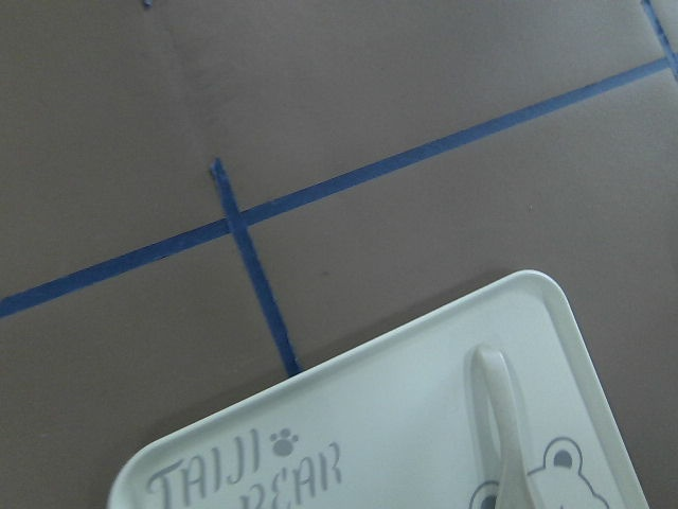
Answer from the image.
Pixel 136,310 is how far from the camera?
28.1 cm
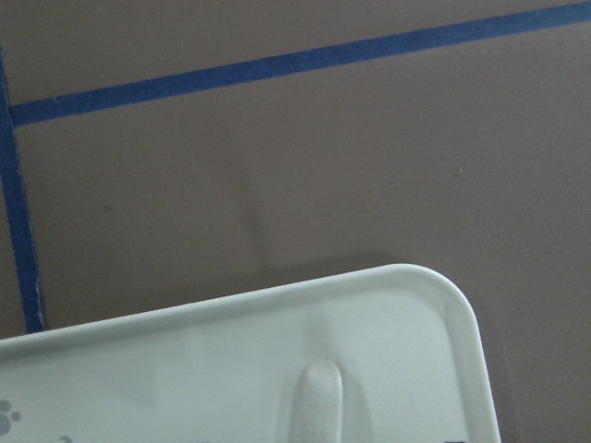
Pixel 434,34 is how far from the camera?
19.7 cm
